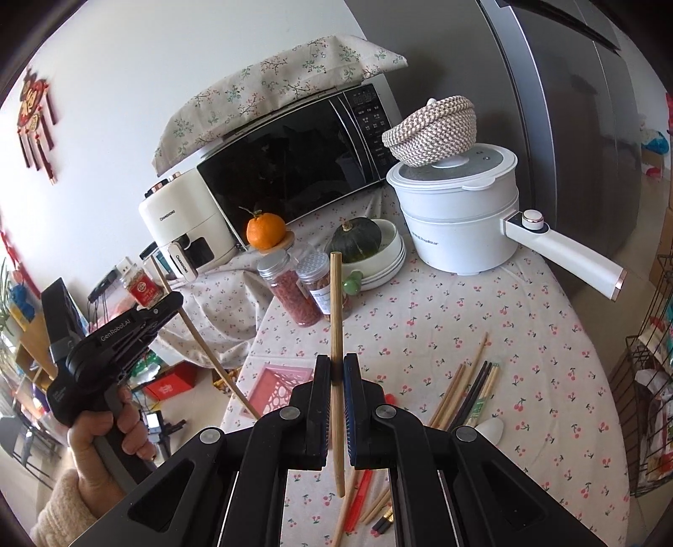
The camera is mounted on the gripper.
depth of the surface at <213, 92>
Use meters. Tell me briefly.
About 0.368 m.
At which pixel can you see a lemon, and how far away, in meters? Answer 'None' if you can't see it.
None
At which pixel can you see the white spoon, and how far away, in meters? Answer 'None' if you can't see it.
<492, 428>, 0.228 m
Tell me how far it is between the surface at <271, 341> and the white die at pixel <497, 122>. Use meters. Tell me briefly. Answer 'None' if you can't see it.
None
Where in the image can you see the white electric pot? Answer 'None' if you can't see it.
<458, 219>
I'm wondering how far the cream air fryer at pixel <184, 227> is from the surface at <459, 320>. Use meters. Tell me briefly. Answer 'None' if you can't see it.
roughly 0.667 m
